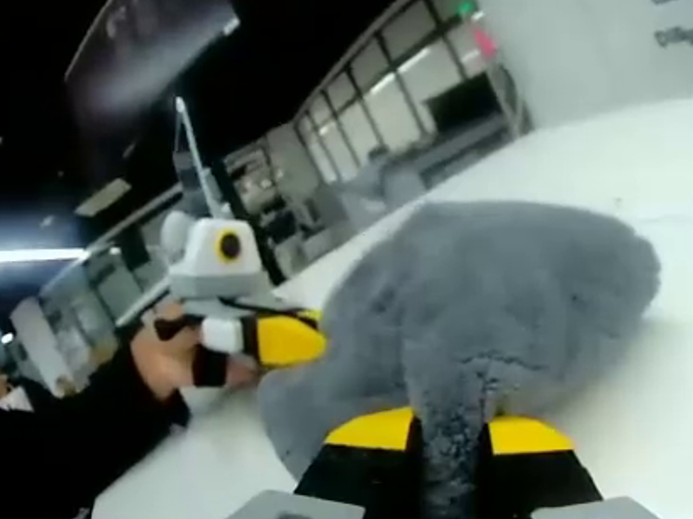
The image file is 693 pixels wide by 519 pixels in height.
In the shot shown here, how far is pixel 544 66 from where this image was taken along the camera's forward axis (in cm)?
198.5

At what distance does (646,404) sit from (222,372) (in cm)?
31.2

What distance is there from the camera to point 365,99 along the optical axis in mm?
4680

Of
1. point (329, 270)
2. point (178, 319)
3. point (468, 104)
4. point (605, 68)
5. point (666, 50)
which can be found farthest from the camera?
point (468, 104)

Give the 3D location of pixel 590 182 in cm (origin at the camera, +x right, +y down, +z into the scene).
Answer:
(28.2, -9.2, 34.4)

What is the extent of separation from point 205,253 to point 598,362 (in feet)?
0.884

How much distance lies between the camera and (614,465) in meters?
0.091

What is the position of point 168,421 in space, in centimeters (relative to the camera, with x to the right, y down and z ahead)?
(-20.6, 17.2, 33.2)

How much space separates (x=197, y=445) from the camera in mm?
282

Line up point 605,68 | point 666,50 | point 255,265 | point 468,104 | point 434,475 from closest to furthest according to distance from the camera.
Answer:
point 434,475
point 255,265
point 666,50
point 605,68
point 468,104

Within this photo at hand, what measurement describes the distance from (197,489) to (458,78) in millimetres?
3940

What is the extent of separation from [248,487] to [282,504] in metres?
0.174

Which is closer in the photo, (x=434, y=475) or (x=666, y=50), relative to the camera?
(x=434, y=475)

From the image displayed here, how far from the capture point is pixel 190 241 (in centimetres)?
28.1

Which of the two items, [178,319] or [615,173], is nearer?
[178,319]

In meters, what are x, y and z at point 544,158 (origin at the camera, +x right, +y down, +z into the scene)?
(0.346, -0.183, 0.551)

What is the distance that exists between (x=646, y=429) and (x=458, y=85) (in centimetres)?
370.9

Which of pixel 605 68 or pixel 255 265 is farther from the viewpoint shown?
pixel 605 68

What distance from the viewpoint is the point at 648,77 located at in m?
1.440

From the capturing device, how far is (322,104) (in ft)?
17.964

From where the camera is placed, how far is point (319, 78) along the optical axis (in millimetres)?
5106

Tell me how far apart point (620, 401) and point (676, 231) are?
157mm

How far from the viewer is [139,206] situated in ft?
13.729
